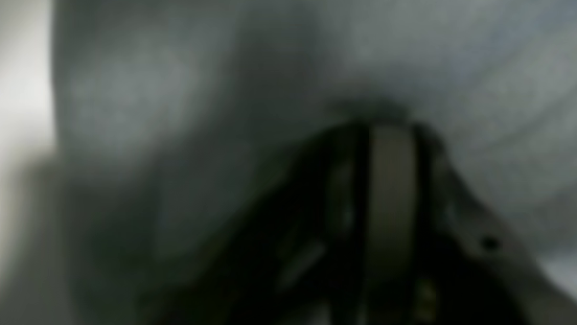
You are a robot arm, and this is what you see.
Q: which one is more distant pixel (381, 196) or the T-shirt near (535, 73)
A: The T-shirt near (535, 73).
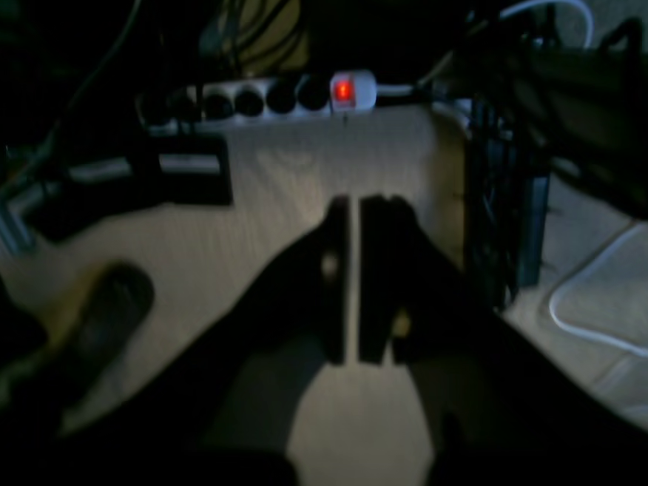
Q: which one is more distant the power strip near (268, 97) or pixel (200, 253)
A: Pixel (200, 253).
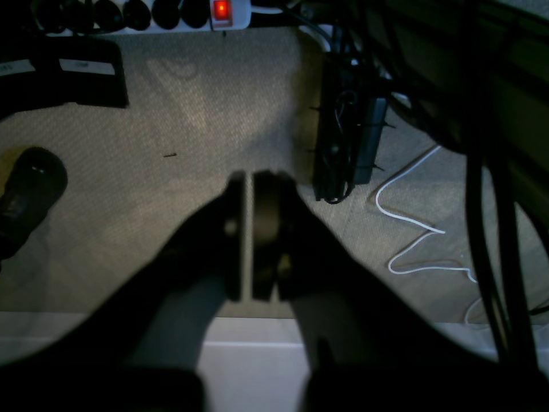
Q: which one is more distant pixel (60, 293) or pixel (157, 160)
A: Pixel (60, 293).
